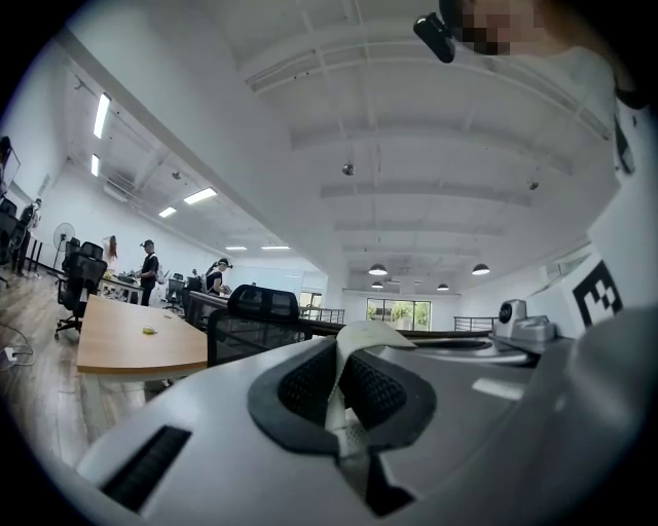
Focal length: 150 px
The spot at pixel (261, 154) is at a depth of 5.7 ft.
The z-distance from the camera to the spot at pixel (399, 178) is 9.3 ft.
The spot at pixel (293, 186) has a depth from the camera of 8.4 ft.
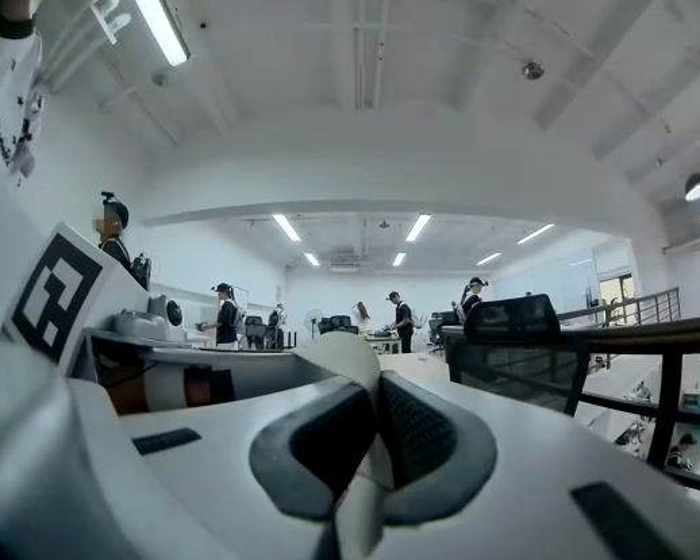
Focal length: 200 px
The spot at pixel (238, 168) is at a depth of 6.2 ft.
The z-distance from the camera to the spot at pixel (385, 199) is 5.8 ft.
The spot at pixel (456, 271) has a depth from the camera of 17.6 ft.
